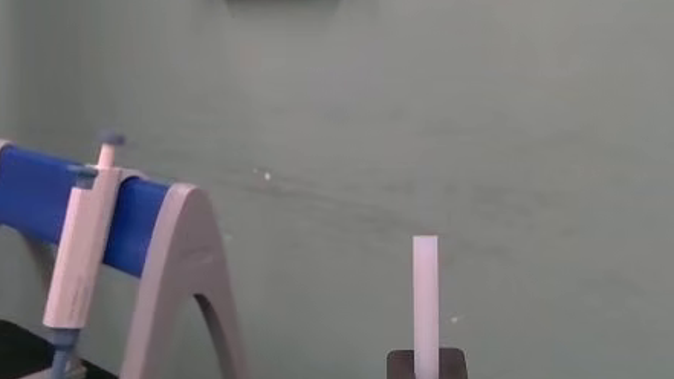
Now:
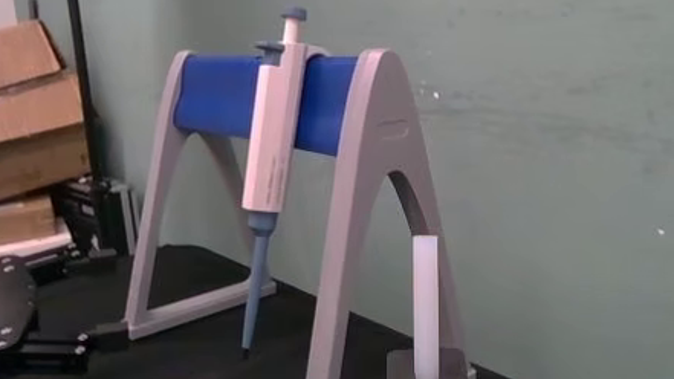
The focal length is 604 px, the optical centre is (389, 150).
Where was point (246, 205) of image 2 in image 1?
[48, 322]
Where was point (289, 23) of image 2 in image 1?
[105, 148]
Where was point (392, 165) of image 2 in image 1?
[195, 289]
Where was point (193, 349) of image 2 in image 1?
out of view
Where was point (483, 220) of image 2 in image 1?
[305, 299]
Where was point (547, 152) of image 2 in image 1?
[364, 241]
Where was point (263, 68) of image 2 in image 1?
[75, 191]
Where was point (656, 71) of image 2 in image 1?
[455, 181]
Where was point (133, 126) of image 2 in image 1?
out of view
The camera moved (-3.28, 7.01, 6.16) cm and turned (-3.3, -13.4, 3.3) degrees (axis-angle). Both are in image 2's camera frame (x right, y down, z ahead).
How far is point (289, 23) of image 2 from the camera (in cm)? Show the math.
Match in image 1: (105, 148)
Lens distortion: small
Without the rotation = (105, 148) rotated by (3.3, 13.4, -3.3) degrees = (262, 126)
Shift in y = 126 - 23 = 103 px
Pixels from centre = 126 - 150 = -24 px
Depth = (focal length × move down - pixels from centre × move ahead) / shift = (604 × 7.01 - (-24) × 6.16) / 103 = (4234.04 - (-147.84)) / 103 = 4381.88 / 103 = 42.5 cm
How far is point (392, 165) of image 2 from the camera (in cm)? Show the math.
Match in image 1: (195, 289)
Lens distortion: small
Without the rotation = (195, 289) rotated by (3.3, 13.4, -3.3) degrees = (350, 254)
Shift in y = 254 - 165 = 89 px
Pixels from centre = 254 - 150 = 104 px
Depth = (focal length × move down - pixels from centre × move ahead) / shift = (604 × 7.01 - 104 × 6.16) / 89 = (4234.04 - 640.64) / 89 = 3593.4 / 89 = 40.4 cm
